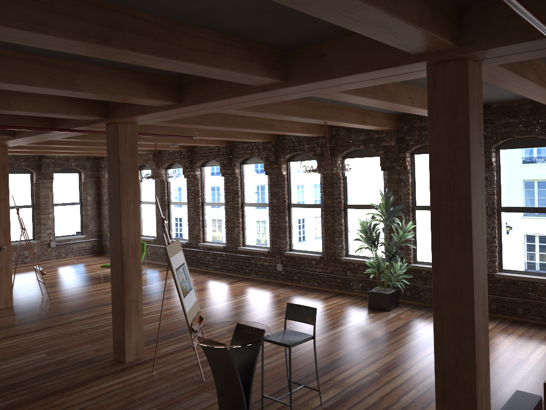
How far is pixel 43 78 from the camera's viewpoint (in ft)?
13.2

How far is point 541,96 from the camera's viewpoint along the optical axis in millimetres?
5353

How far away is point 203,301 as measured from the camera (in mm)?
9481

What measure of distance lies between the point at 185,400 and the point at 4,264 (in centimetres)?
593

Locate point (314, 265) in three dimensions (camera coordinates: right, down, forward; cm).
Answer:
(87, 125, 1025)

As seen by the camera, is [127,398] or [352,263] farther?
[352,263]

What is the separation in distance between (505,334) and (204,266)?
24.8 ft

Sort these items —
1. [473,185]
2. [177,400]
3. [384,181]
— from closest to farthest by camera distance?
[473,185]
[177,400]
[384,181]

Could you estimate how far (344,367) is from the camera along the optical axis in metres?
6.01

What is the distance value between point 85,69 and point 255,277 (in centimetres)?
778

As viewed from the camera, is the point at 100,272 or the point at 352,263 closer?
the point at 352,263

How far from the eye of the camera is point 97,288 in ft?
35.6

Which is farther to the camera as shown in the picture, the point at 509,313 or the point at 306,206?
the point at 306,206

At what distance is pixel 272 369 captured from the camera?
6.00 meters

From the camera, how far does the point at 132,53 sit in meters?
3.06

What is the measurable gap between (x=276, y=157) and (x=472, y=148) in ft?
24.7

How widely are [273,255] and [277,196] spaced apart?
4.42 feet

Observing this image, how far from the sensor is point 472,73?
332cm

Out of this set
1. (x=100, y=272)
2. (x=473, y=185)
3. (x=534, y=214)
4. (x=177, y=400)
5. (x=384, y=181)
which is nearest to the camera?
(x=473, y=185)

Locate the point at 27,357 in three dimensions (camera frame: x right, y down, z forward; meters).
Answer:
(-3.29, 2.05, 6.67)

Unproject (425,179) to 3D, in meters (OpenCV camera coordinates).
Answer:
(2.73, -0.45, 8.71)

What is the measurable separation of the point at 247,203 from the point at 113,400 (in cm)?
680

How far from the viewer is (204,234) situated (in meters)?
12.8
